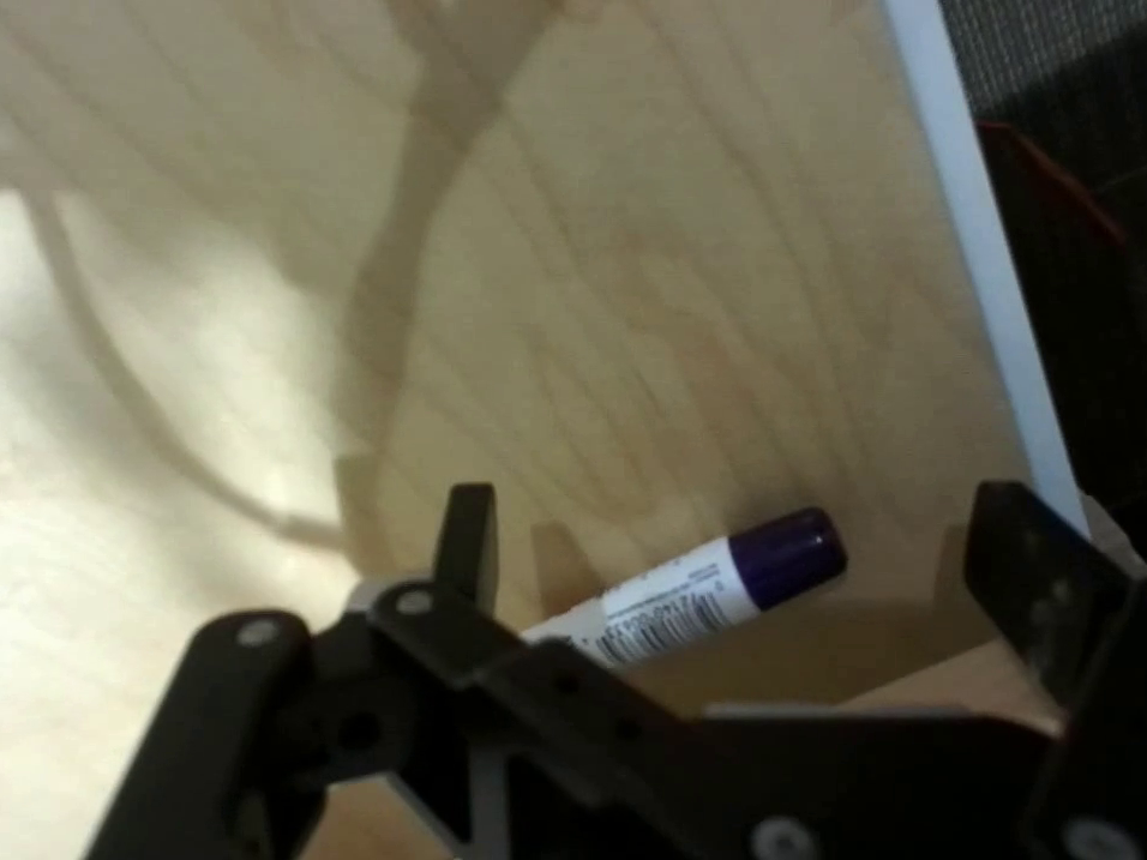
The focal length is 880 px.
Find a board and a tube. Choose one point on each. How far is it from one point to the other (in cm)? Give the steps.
Board: at (642, 331), depth ~ 17.4 cm
Tube: at (690, 597), depth ~ 19.1 cm
Difference in the image plane ~ 5.7 cm
Depth difference = 19.1 - 17.4 = 1.7 cm
Total distance = sqrt(difference in the image plane**2 + depth difference**2) = sqrt(5.7**2 + 1.7**2) = 5.9 cm
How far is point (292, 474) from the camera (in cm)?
18.9
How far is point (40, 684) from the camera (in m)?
0.220
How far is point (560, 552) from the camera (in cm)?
20.3
